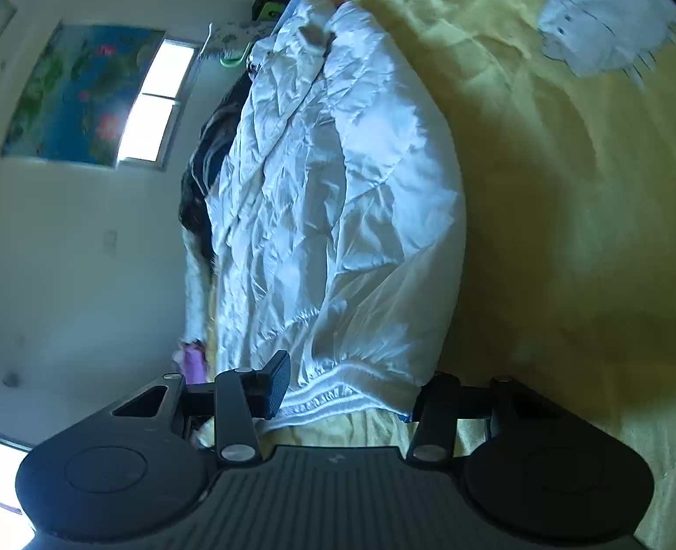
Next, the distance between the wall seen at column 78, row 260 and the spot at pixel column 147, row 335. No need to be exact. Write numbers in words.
Seventy-eight centimetres.
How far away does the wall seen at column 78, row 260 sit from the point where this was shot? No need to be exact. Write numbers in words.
One hundred seventy-seven centimetres.
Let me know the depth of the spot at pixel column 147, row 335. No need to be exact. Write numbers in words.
Two hundred five centimetres.
